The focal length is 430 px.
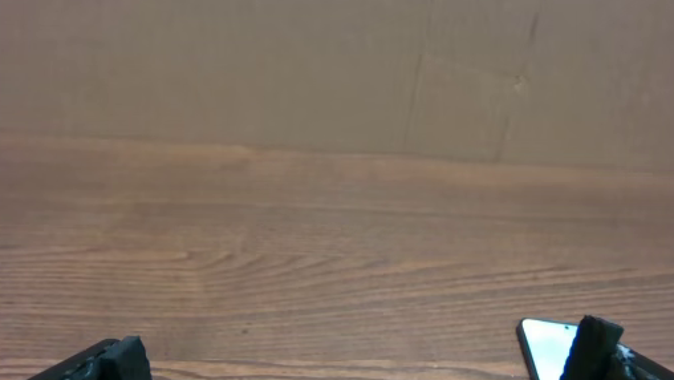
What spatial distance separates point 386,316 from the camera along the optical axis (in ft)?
1.120

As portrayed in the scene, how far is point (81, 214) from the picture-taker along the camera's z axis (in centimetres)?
42.9

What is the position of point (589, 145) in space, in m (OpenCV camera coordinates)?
(0.385, -0.067, 0.652)

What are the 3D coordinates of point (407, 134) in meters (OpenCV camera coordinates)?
(0.103, -0.079, 0.629)

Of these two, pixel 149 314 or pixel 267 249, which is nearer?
pixel 149 314

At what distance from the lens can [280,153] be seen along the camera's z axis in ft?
1.987

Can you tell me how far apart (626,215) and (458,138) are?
0.238 meters

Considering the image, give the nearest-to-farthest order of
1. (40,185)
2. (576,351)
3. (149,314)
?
(576,351), (149,314), (40,185)

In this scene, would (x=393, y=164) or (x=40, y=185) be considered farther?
(x=393, y=164)

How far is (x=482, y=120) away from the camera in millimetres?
626

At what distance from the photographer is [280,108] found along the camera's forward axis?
1.975ft

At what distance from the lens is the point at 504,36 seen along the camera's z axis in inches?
22.74

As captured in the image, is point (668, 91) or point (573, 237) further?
point (668, 91)

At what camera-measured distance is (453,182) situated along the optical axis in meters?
0.572

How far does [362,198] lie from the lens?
51.2cm

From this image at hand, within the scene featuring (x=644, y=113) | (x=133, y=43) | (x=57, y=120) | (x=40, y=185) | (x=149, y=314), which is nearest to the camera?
(x=149, y=314)

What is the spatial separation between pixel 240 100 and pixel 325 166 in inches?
5.82

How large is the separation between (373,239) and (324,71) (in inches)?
10.27

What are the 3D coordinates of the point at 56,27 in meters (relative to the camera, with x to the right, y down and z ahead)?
(-0.347, -0.201, 0.543)

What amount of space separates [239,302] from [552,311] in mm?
265

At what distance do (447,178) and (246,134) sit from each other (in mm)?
287

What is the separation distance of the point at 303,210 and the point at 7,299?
0.269m

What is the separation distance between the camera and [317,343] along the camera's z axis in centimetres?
31.2
